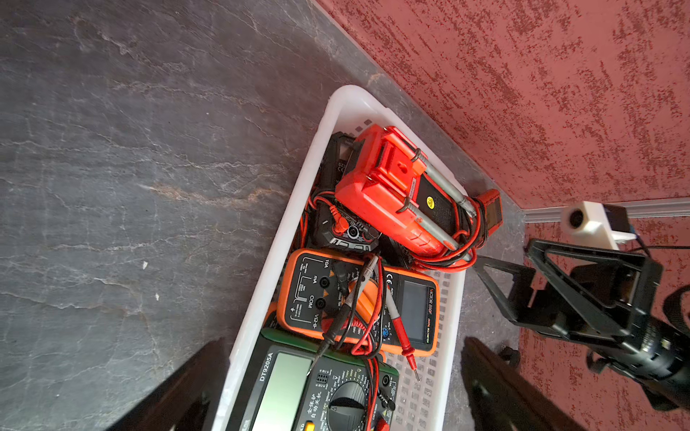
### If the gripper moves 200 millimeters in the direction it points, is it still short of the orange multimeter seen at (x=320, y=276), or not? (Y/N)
N.

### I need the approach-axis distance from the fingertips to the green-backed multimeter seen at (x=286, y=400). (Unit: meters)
0.052 meters.

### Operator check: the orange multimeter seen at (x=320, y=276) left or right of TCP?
Left.

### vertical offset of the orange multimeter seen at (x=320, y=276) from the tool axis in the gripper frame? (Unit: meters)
0.070 meters down.

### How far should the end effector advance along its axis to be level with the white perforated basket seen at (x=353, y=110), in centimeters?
20.5 centimeters.

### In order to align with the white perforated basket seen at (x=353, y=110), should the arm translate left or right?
Right.

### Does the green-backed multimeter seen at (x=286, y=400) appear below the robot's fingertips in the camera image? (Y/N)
Y.

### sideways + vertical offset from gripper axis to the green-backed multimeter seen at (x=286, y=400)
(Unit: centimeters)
4.7 centimeters to the left, 13.3 centimeters down.

